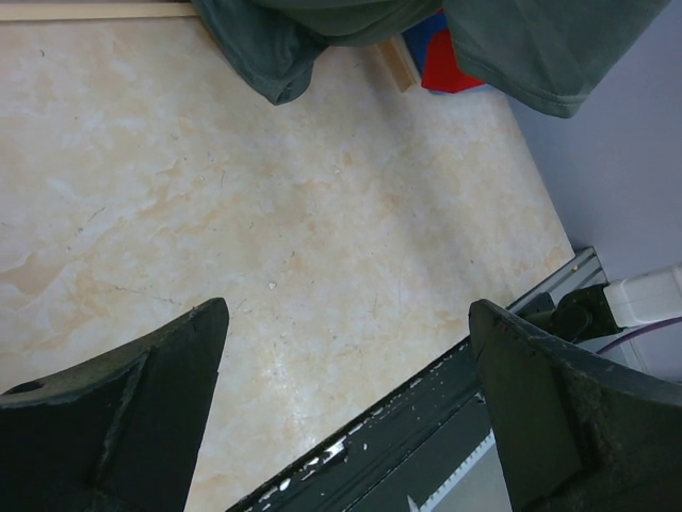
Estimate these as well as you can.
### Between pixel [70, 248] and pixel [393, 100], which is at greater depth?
pixel [393, 100]

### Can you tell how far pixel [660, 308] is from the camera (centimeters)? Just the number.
45.3

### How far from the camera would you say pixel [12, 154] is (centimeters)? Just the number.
33.3

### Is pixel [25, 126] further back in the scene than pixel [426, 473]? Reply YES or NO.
NO

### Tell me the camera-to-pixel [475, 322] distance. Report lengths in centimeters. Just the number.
14.5

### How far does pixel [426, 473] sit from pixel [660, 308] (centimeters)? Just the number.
31.6

